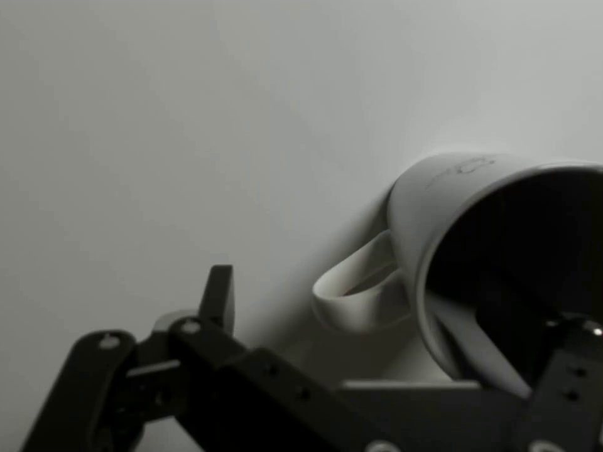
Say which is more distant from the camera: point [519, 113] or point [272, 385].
point [519, 113]

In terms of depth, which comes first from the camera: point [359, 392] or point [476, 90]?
point [359, 392]

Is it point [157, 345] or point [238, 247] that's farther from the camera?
point [238, 247]

